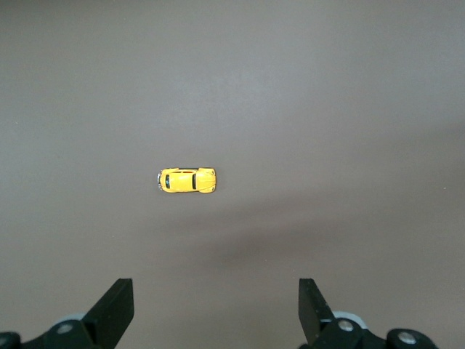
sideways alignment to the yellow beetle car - Left 0.097 m
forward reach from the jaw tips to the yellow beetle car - 0.357 m
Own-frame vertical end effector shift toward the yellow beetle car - Up
